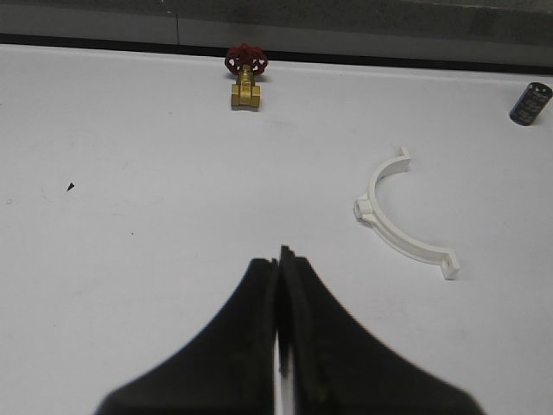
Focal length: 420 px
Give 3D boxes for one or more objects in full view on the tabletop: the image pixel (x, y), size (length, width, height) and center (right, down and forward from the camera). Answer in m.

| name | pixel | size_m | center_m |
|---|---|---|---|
| white curved plastic part | [367, 209] | [0.141, 0.075, 0.020] | [0.113, 0.006, 0.414] |

